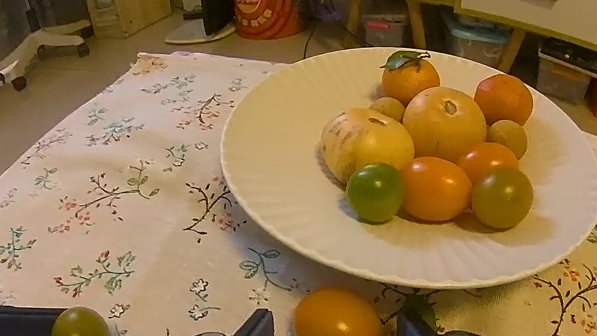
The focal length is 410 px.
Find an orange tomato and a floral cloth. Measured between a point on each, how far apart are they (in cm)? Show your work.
Orange tomato: pixel (438, 189), depth ≈ 18.8 cm
Floral cloth: pixel (119, 216), depth ≈ 22.4 cm
Offset across the image ≈ 18.2 cm
Depth offset = 22.4 − 18.8 = 3.6 cm
Total distance = √(offset across the image² + depth offset²) = √(18.2² + 3.6²) = 18.6 cm
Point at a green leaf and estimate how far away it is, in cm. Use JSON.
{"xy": [399, 59], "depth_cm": 23.5}
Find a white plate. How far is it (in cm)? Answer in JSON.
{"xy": [278, 177], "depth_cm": 20.1}
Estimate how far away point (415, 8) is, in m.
0.945
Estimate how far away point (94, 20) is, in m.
1.397
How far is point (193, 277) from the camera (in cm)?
19.6
